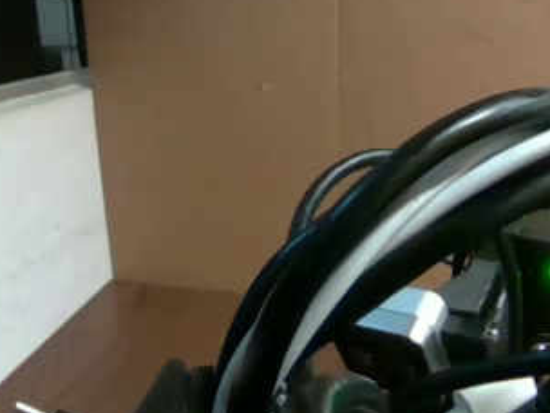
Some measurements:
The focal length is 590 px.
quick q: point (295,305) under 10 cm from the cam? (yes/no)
yes
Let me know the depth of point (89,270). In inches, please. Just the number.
39.6
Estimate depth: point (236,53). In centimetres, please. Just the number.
90.2
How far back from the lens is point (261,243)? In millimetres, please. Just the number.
1005
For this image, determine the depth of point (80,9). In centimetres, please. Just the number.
93.9
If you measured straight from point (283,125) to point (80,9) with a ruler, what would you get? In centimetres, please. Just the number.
38.7
